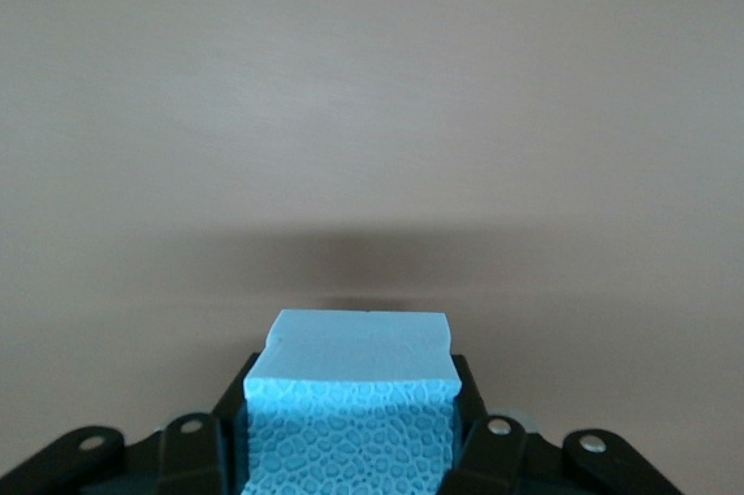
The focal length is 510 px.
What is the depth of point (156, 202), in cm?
22.8
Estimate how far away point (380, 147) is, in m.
0.235
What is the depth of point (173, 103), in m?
0.226
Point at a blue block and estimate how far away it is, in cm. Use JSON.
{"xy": [351, 390], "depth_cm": 13.1}
